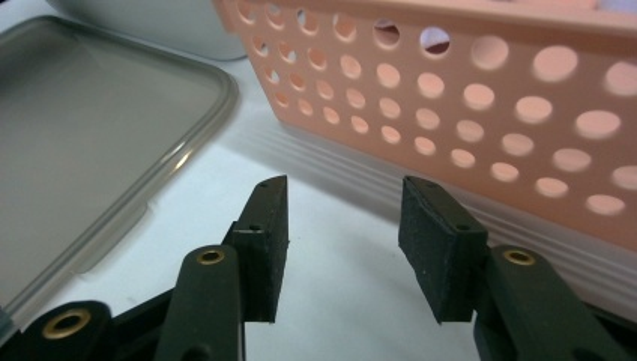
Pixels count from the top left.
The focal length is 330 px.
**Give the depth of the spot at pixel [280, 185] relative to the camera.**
9.5cm

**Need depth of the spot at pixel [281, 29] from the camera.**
12.2cm

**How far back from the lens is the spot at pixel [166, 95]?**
22.0cm

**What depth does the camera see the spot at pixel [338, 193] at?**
15.1cm

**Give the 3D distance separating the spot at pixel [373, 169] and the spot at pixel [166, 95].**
15.4cm

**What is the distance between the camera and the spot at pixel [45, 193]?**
18.6cm

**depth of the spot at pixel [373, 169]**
15.5cm

